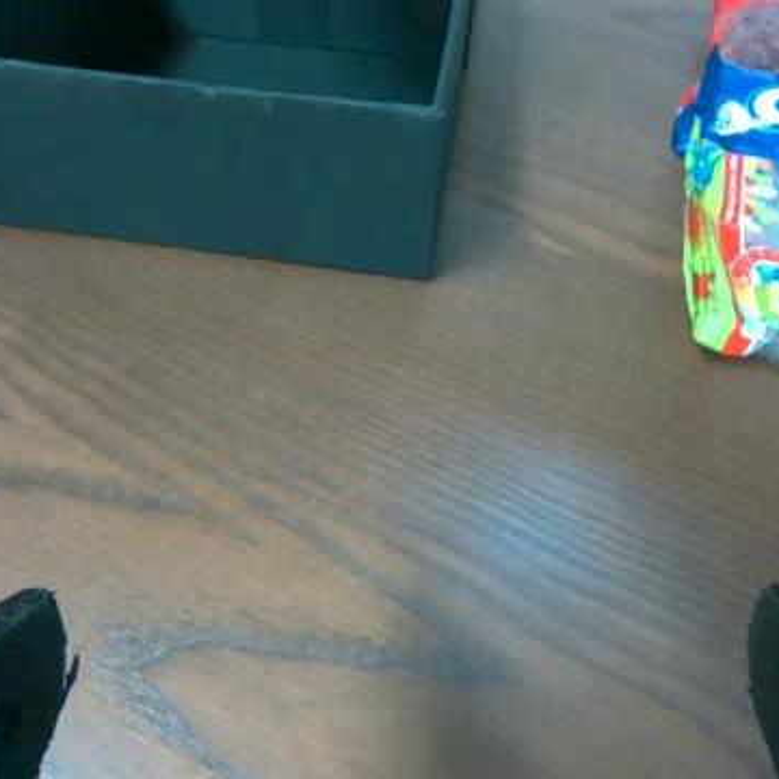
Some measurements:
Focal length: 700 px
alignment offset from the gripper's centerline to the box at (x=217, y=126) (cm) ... left 6.4; up 5.2
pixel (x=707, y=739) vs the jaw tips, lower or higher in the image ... lower
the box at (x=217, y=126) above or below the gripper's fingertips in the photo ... above
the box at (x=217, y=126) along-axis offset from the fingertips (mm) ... 191
